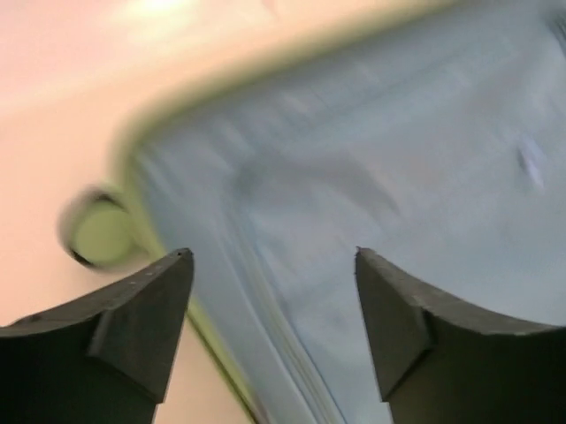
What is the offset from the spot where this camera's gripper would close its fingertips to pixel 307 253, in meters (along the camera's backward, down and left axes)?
(-0.092, 0.010, -0.021)

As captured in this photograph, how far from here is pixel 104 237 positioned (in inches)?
9.75

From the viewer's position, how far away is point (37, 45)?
25.7 cm

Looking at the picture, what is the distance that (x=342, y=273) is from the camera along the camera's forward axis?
24.9 cm

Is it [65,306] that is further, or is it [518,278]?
[518,278]

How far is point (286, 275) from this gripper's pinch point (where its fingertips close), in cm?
9.2

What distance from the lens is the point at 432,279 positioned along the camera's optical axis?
269mm

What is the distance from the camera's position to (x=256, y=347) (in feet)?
0.771

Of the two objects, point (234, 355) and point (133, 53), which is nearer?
point (234, 355)

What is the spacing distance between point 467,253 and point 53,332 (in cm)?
28.6

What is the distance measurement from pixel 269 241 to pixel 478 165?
0.178 metres

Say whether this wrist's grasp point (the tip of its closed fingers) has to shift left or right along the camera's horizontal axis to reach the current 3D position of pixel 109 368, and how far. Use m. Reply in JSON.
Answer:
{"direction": "left", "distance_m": 0.036}

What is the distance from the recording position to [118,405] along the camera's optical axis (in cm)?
8.6

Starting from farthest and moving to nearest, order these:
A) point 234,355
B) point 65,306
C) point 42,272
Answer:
point 42,272 → point 234,355 → point 65,306

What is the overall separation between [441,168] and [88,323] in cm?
25.8

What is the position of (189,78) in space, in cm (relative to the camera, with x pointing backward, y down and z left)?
(-28.6, -11.6, 8.0)

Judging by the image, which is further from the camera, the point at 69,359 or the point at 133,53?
the point at 133,53

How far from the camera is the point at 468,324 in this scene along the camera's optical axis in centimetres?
6.6

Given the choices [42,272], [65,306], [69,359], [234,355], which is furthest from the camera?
[42,272]

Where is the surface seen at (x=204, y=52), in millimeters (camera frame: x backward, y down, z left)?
(-288, -138, 68)

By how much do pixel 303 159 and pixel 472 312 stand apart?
0.564ft

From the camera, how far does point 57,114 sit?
264 mm

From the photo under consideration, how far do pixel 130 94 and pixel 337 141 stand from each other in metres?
0.171

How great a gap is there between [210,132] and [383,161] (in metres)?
0.125

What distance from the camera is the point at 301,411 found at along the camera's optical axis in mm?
251

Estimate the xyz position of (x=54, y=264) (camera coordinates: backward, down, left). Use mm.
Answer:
(-274, 38, 185)

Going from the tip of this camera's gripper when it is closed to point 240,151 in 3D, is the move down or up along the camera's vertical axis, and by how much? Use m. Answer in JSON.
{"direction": "up", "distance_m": 0.058}
